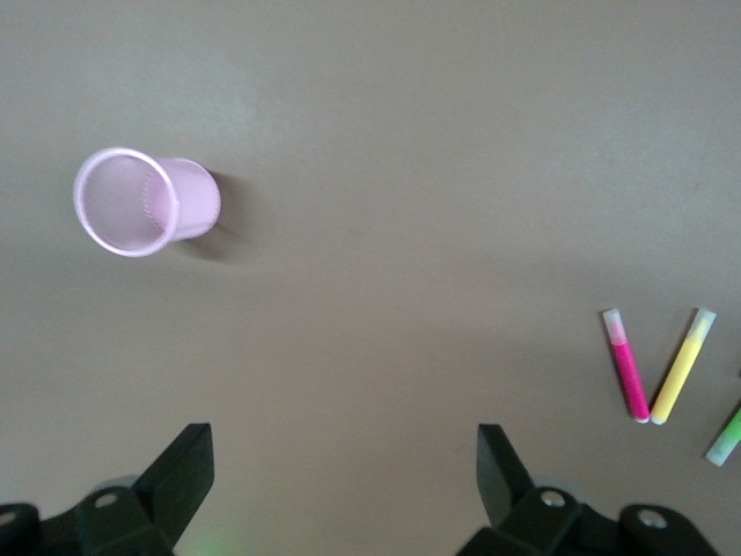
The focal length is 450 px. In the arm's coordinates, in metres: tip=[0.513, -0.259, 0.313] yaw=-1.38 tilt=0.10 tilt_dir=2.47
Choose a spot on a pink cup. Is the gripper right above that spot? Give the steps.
Pink cup: at (140, 203)
Spot straight below the gripper: (386, 296)
Error right in the picture ≈ -0.252 m
Error up in the picture ≈ 0.101 m
Picture right, in the arm's axes = (cos(yaw), sin(yaw)) = (cos(-1.38), sin(-1.38)) = (0.190, -0.982)
Picture up, in the arm's axes = (-sin(yaw), cos(yaw)) = (0.982, 0.190)
Move = error right × picture right + error up × picture up = -0.252 × (0.190, -0.982) + 0.101 × (0.982, 0.190) = (0.051, 0.267) m
New position = tip + move = (0.513, -0.259) + (0.051, 0.267) = (0.564, 0.008) m
Distance to move = √(0.051² + 0.267²) = 0.272 m
Lined up (within 0.02 m)? 0.272 ≥ 0.02, so no
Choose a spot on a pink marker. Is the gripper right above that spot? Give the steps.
Pink marker: at (621, 348)
Spot straight below the gripper: (386, 296)
Error right in the picture ≈ 0.243 m
Error up in the picture ≈ -0.055 m
Picture right, in the arm's axes = (cos(yaw), sin(yaw)) = (cos(-1.38), sin(-1.38)) = (0.190, -0.982)
Picture up, in the arm's axes = (-sin(yaw), cos(yaw)) = (0.982, 0.190)
Move = error right × picture right + error up × picture up = 0.243 × (0.190, -0.982) + (-0.055) × (0.982, 0.190) = (-0.008, -0.249) m
New position = tip + move = (0.513, -0.259) + (-0.008, -0.249) = (0.505, -0.508) m
Distance to move = √((-0.008)² + (-0.249)²) = 0.249 m
Lined up (within 0.02 m)? 0.249 ≥ 0.02, so no
